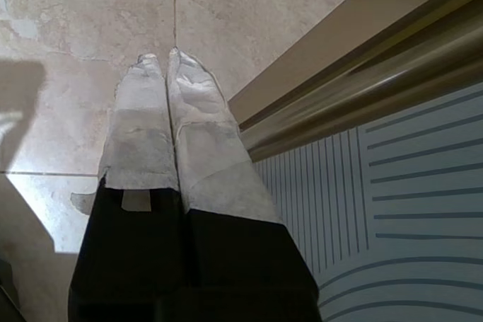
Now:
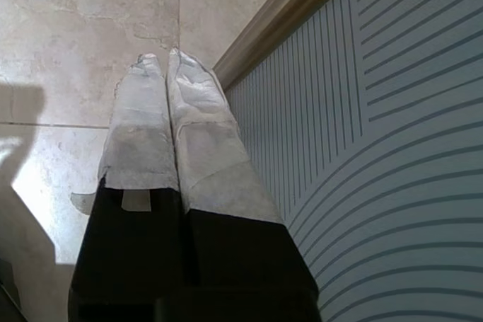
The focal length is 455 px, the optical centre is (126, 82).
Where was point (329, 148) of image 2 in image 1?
[331, 250]
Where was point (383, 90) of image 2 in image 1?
[391, 211]
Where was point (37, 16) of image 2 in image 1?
[29, 59]
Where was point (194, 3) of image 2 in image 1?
[191, 42]
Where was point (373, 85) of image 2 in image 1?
[380, 201]
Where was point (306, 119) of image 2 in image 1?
[307, 209]
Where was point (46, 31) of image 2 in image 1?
[38, 74]
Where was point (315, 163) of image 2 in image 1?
[317, 260]
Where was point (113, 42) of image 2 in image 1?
[107, 85]
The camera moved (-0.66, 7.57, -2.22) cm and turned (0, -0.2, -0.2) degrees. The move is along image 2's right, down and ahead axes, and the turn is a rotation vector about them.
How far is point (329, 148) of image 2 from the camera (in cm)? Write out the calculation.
Match in image 1: (331, 250)
Lens distortion: small
Corrected for the turn = (331, 250) rotated by (0, 0.2, 0.2) degrees = (332, 251)
Parallax in y = 251 - 148 = 103 px
Pixels from centre = 251 - 82 = 169 px
Depth = (focal length * move down - pixels from centre * move ahead) / parallax = (455 * 7.57 - 169 * (-2.22)) / 103 = (3444.35 - (-375.18)) / 103 = 3819.53 / 103 = 37.1 cm
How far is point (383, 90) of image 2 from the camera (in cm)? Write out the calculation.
Match in image 1: (391, 211)
Lens distortion: small
Corrected for the turn = (391, 211) rotated by (0, 0.2, 0.2) degrees = (393, 212)
Parallax in y = 212 - 90 = 122 px
Pixels from centre = 212 - 82 = 130 px
Depth = (focal length * move down - pixels from centre * move ahead) / parallax = (455 * 7.57 - 130 * (-2.22)) / 122 = (3444.35 - (-288.6)) / 122 = 3732.95 / 122 = 30.6 cm
